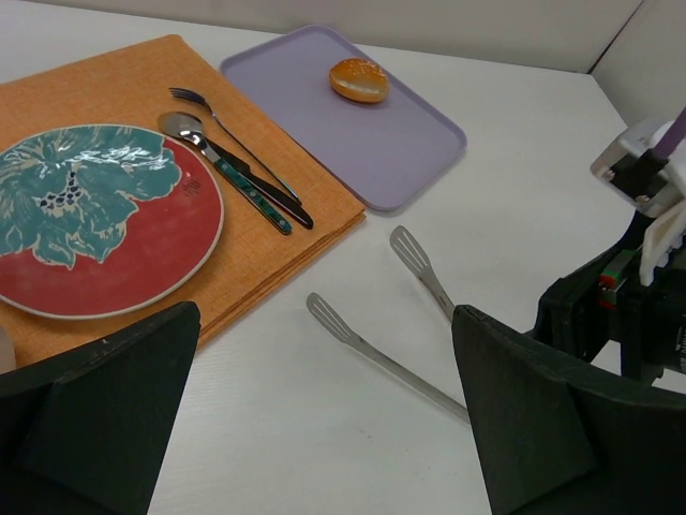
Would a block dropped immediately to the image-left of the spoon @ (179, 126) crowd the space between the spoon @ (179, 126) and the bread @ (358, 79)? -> No.
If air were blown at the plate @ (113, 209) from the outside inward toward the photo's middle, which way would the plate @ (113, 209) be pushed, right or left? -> Right.
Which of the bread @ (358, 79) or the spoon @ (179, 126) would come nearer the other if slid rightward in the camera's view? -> The spoon.
